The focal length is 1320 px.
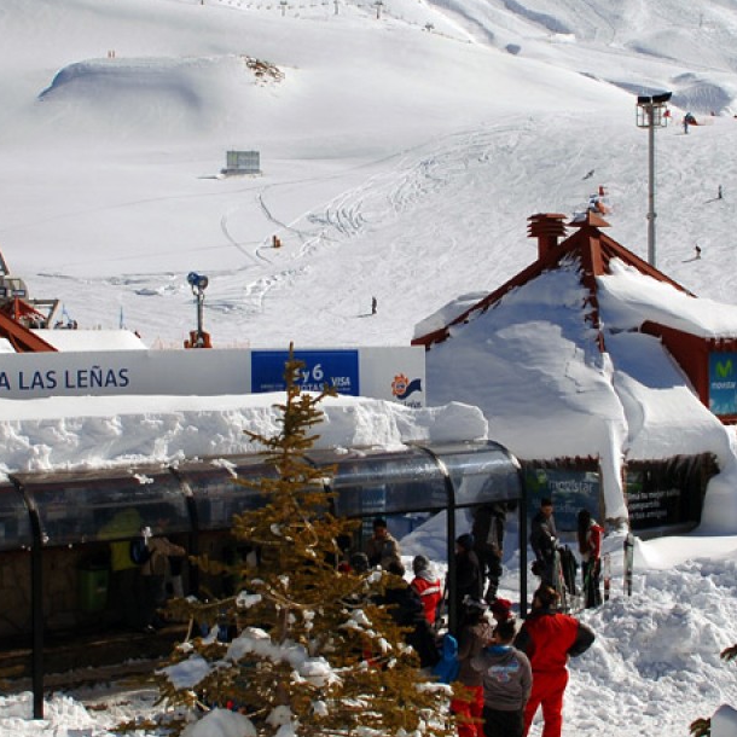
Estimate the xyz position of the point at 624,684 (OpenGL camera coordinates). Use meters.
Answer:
(2.54, -3.14, -13.06)

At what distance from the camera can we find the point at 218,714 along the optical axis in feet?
22.7

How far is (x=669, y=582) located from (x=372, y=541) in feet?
14.5

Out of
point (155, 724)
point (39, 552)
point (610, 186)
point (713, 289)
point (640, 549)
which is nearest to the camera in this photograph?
point (155, 724)

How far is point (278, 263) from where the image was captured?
161 ft

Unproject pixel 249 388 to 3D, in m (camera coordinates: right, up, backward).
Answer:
(-1.48, -0.25, -16.41)

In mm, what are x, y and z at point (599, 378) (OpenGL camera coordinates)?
(3635, -164, -20774)

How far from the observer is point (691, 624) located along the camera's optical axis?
13.7 m

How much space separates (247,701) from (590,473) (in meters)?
12.9

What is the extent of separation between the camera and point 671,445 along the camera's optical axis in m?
20.6

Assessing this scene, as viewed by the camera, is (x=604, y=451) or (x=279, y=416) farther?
(x=604, y=451)

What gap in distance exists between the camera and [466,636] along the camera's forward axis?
11.0 m

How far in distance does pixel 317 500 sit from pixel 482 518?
9.03m

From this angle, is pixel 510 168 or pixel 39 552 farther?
pixel 510 168

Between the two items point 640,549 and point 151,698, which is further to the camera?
point 640,549

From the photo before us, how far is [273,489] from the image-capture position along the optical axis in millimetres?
7162

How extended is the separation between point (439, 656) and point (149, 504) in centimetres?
329

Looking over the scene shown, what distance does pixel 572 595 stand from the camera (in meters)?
15.7

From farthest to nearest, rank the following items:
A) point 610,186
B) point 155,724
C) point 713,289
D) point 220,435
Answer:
1. point 610,186
2. point 713,289
3. point 220,435
4. point 155,724

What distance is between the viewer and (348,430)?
15.1 m

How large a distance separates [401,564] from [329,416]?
2981 mm

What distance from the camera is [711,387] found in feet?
71.6

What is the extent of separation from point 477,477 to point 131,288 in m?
31.4
